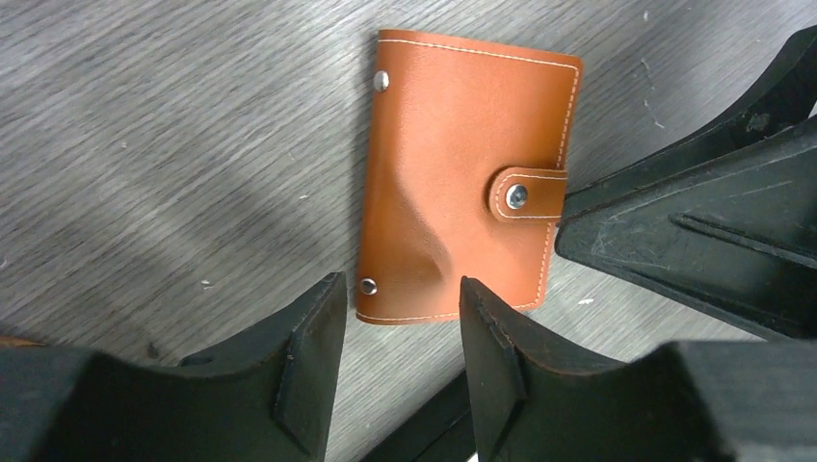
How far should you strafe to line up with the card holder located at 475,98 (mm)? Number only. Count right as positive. 26
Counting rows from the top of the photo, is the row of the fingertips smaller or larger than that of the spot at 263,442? smaller
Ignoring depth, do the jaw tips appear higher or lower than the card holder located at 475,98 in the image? lower
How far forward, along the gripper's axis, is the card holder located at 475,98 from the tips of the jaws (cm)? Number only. 4.5
